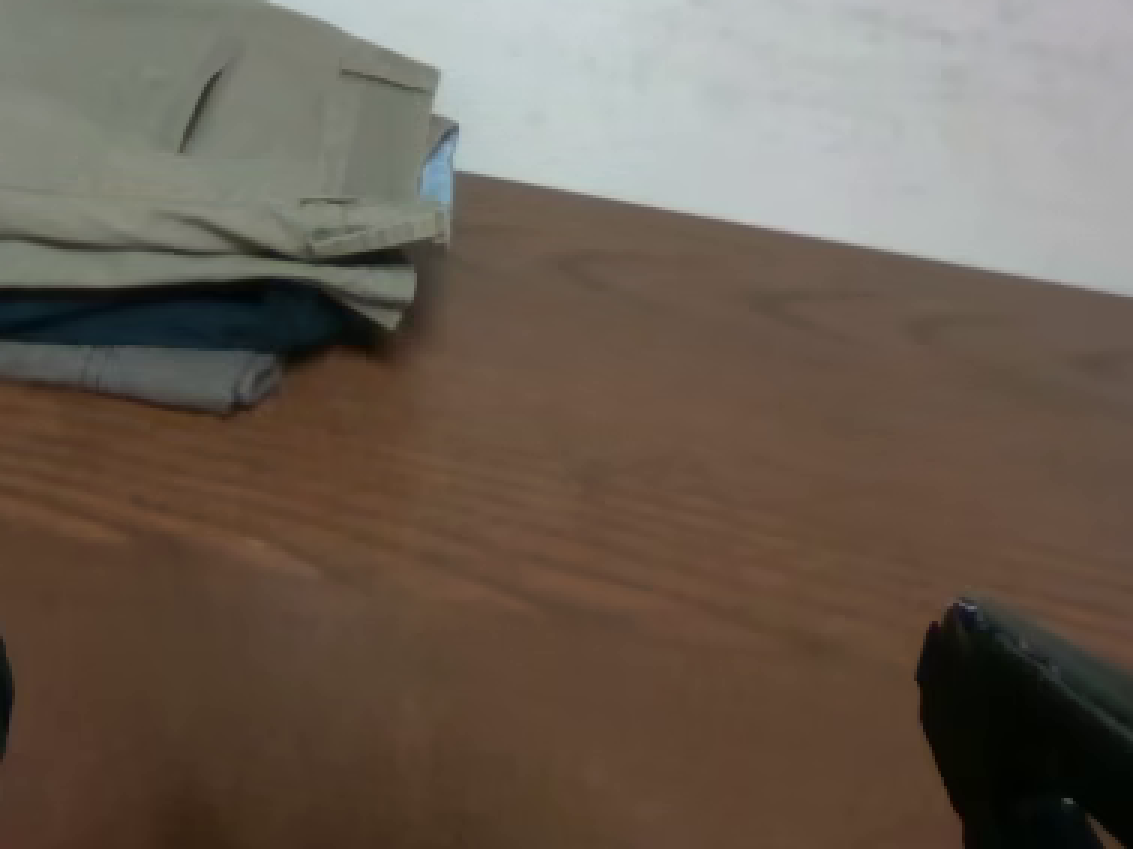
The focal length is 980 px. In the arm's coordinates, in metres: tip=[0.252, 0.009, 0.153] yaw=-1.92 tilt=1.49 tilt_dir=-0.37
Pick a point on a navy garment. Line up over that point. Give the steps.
Navy garment: at (16, 322)
Spot straight below the gripper: below the image
Offset right in the image ≈ -0.141 m
Offset up in the image ≈ 0.239 m
Image right, in the arm's axes = (cos(yaw), sin(yaw)) = (cos(-1.92), sin(-1.92)) = (-0.342, -0.940)
Image up, in the arm's axes = (-sin(yaw), cos(yaw)) = (0.940, -0.342)
Move = offset right × image right + offset up × image up = -0.141 × (-0.342, -0.940) + 0.239 × (0.940, -0.342) = (0.273, 0.051) m
Target = tip + move = (0.252, 0.009) + (0.273, 0.051) = (0.525, 0.060) m
Length of the move = √(0.273² + 0.051²) = 0.278 m
Lined up before the move (within 0.02 m)? 0.278 ≥ 0.02, so no
